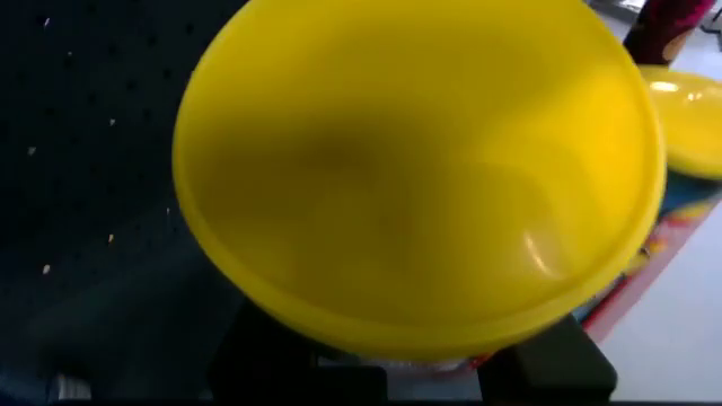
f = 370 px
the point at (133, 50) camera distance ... 25.4 cm.
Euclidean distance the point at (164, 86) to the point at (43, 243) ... 15.6 cm.
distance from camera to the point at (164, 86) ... 27.8 cm.
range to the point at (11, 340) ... 29.1 cm.
